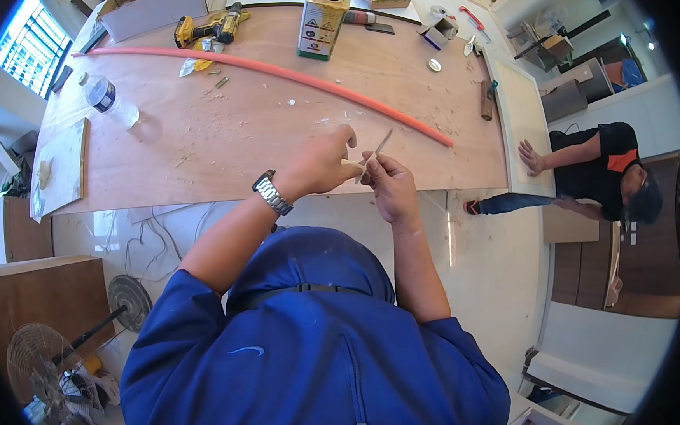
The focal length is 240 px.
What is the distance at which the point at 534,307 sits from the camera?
195.6 centimetres

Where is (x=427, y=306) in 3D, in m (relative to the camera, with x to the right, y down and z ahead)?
(0.150, 0.159, 0.367)

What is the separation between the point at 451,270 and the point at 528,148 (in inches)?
44.25

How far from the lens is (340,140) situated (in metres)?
0.331

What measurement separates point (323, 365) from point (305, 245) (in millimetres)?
198

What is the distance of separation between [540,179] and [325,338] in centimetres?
117.3

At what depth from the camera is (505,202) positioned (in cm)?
142.0

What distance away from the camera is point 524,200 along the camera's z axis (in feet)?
4.104

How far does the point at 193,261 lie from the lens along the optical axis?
267mm

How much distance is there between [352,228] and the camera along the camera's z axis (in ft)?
4.789

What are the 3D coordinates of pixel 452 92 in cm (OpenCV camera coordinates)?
(42.3, -44.3, 73.8)

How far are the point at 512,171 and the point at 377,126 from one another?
603 mm

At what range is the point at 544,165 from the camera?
2.524 ft

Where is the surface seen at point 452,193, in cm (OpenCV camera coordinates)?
(82.4, -13.7, 161.3)

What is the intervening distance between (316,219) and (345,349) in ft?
3.923

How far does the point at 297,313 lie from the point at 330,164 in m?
0.194

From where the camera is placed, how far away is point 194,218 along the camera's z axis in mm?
1234

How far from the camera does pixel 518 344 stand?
1997mm
